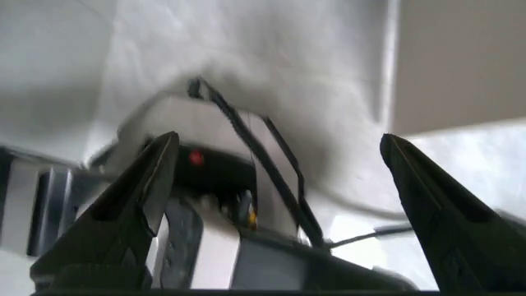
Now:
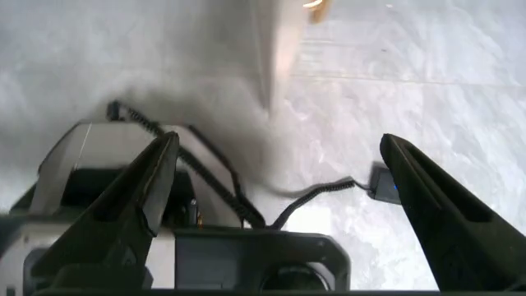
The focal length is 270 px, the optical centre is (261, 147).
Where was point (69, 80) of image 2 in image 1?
[182, 55]
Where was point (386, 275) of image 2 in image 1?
out of view
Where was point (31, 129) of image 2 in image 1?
[139, 96]
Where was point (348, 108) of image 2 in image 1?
[477, 142]
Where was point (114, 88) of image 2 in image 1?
[223, 71]
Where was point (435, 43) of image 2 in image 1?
out of view
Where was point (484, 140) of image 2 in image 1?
out of view
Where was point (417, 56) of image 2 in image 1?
out of view
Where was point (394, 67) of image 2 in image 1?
out of view
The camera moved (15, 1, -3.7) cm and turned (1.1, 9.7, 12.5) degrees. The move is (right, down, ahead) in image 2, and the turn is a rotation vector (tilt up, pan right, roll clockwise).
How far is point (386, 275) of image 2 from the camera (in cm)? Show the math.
In image 1: out of view, so can't triangulate
Depth by eye ≈ 77.7 cm
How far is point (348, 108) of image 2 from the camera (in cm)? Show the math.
In image 1: (477, 142)
Lens distortion: small
With the camera's turn undone = (477, 142) rotated by (-1.1, -9.7, -12.5) degrees = (406, 110)
Shift in x = 406 − 348 = 58 px
Pixels from centre = 406 − 261 = 145 px
Depth = (focal length × move right − pixels from centre × move ahead) ÷ shift = (270 × 15 − 145 × (-3.7)) ÷ 58 = (4050 − (-536.5)) ÷ 58 = 4586.5 ÷ 58 = 79.1 cm
